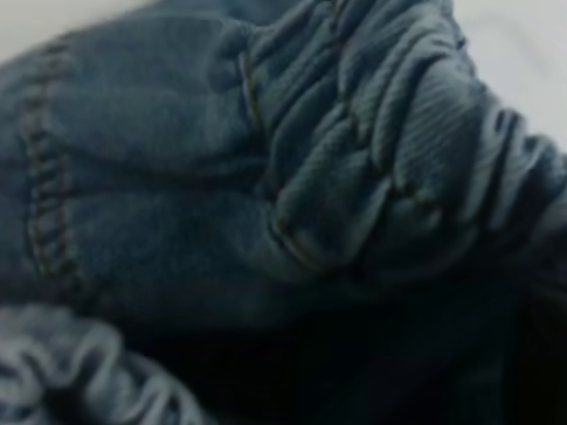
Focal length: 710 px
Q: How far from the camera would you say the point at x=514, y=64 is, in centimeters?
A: The point at x=514, y=64 is at a depth of 33.9 centimeters.
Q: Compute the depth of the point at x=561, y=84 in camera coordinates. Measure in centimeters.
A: The point at x=561, y=84 is at a depth of 34.5 centimeters.
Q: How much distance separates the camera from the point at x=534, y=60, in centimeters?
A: Measured from the camera, the point at x=534, y=60 is 34.2 centimeters away.
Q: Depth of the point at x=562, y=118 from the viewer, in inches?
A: Relative to the camera, the point at x=562, y=118 sits at a depth of 13.5 inches.
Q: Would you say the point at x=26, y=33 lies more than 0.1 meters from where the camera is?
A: yes
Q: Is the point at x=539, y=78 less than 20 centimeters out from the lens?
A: no
